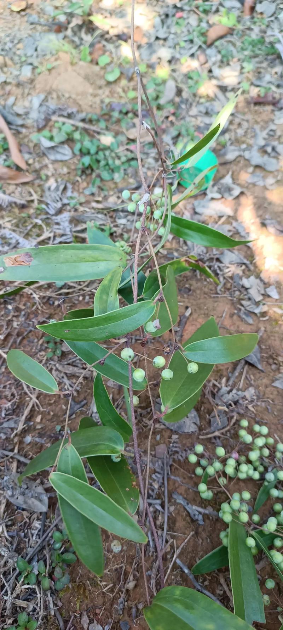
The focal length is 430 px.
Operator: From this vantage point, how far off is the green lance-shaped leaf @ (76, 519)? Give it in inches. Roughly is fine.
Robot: about 13 in
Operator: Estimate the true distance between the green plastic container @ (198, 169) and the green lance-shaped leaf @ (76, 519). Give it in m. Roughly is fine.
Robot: about 0.48 m
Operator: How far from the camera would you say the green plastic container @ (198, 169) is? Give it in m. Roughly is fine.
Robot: about 0.62 m
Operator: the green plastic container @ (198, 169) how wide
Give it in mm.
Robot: about 65 mm
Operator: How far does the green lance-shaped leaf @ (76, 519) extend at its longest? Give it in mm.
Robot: about 97 mm
